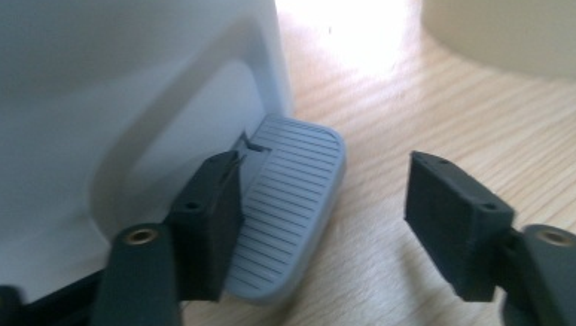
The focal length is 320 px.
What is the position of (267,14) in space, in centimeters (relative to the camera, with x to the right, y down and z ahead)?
(-0.7, -5.0, 10.8)

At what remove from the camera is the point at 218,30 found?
91 millimetres

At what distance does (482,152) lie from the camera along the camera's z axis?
137 millimetres

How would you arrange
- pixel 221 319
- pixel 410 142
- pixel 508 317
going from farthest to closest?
pixel 410 142, pixel 221 319, pixel 508 317

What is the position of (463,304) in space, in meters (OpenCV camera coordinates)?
(0.057, 0.046, 0.105)

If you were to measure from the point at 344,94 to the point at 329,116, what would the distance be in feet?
0.06

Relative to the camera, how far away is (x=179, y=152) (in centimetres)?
8.7

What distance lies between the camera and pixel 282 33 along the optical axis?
221mm

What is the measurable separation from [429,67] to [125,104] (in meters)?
0.16

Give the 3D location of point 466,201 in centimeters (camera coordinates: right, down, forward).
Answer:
(3.9, 0.8, 7.0)

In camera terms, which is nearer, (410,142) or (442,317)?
(442,317)

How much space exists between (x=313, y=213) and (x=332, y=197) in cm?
1.3

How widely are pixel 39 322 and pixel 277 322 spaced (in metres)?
0.07

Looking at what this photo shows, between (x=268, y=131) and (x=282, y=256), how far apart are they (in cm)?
5.2

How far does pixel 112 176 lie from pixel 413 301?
10.0 centimetres

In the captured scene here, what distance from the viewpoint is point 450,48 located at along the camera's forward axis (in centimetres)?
17.9

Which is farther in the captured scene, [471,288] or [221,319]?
[221,319]

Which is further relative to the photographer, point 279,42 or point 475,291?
point 279,42

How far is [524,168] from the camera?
129mm

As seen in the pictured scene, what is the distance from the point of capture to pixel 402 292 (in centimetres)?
11.1

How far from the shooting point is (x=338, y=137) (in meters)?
0.12

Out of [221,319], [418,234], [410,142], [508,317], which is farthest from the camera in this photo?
[410,142]

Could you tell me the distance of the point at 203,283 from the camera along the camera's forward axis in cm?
7.0
